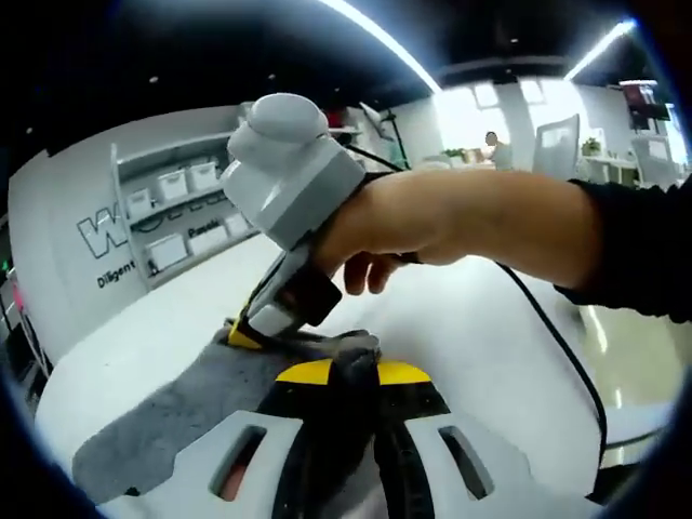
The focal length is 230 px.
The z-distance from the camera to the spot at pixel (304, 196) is 12.4 centimetres.
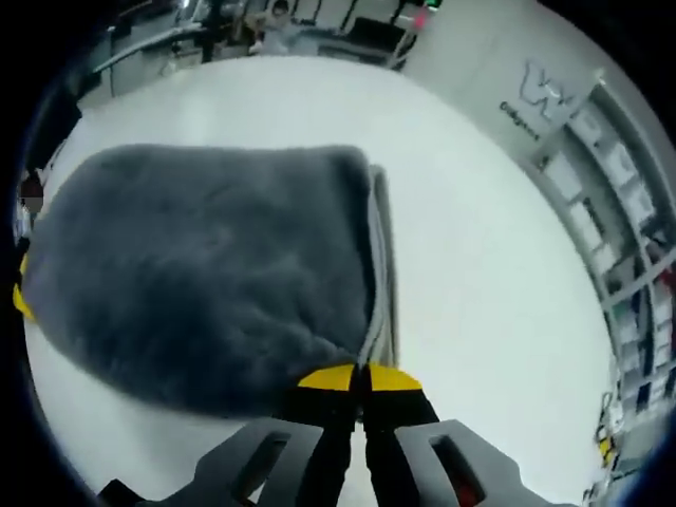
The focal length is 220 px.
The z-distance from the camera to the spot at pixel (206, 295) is 10.2 centimetres.
